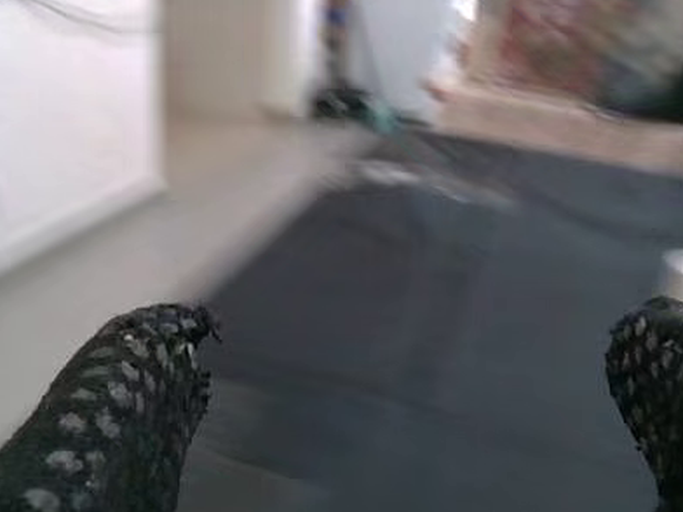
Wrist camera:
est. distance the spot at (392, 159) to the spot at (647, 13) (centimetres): 52.9
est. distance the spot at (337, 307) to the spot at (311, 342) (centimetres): 4.2
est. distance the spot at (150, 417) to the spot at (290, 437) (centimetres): 21.5
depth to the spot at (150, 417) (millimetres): 77
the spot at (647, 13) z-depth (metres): 0.963
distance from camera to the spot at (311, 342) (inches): 13.9
